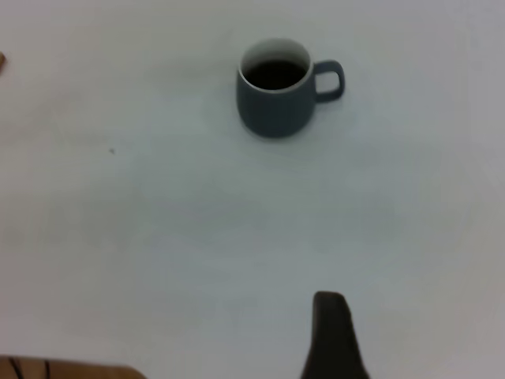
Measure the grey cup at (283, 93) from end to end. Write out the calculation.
Physical size: about 11.0 cm
Edge pixels: (263, 136), (305, 49)
Size in the image = sqrt((305 - 263)^2 + (136 - 49)^2) = 97 px
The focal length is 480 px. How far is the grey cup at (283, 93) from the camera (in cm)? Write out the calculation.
Depth = focal length * physical size / size in the image = 480 * 11.0 / 97 = 54.4 cm
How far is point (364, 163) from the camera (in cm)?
56.3
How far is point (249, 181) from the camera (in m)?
0.556
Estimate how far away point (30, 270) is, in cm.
51.3
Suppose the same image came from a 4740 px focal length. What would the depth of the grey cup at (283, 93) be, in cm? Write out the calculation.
Depth = focal length * physical size / size in the image = 4740 * 11.0 / 97 = 537.5 cm
